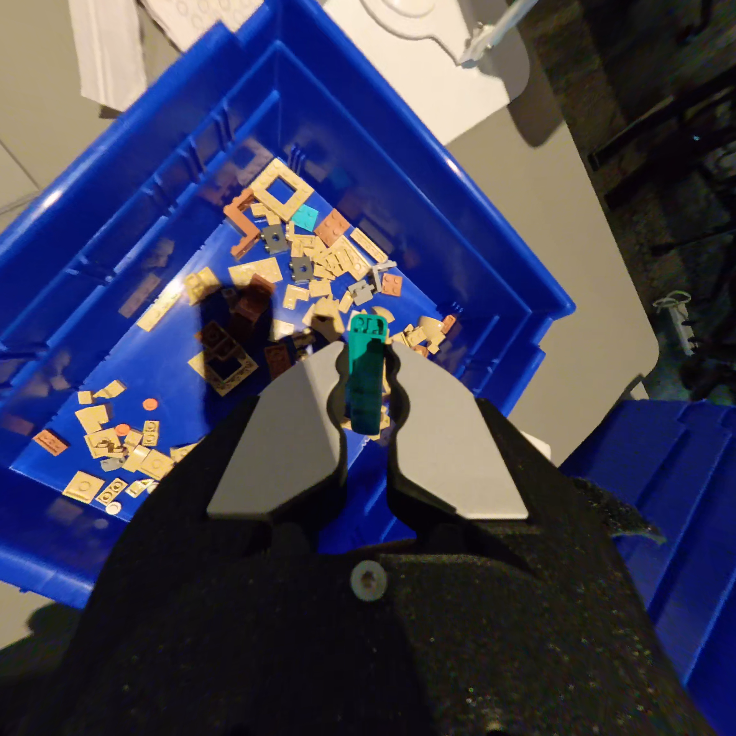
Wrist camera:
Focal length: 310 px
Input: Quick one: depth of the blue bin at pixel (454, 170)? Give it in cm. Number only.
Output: 15.1
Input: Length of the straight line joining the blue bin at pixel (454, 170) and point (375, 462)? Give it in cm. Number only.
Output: 18.8
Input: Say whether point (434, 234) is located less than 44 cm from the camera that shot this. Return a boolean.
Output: True
